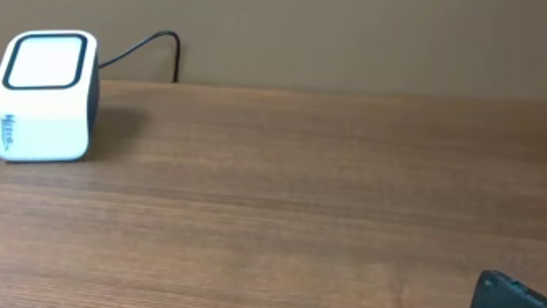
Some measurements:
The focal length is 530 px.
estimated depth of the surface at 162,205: 42.6 cm
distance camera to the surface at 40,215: 40.5 cm
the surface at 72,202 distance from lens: 42.2 cm
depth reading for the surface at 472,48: 60.4 cm
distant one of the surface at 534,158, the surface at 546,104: The surface at 546,104
